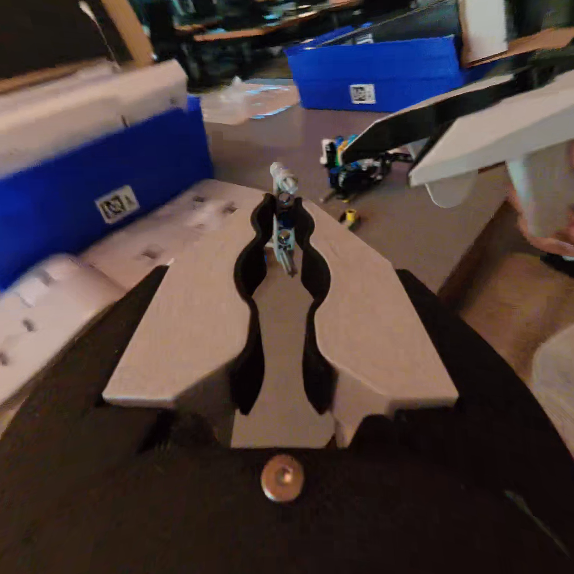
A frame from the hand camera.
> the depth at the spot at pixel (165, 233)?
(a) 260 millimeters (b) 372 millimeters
(b)
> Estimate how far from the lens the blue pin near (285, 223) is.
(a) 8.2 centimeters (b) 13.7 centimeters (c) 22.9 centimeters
(b)
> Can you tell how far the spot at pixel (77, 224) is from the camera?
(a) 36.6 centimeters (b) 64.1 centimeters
(a)
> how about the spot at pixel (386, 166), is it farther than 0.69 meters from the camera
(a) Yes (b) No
(b)
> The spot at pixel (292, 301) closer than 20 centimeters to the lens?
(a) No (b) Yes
(a)
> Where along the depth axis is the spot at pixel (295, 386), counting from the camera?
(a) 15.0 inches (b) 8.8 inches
(b)
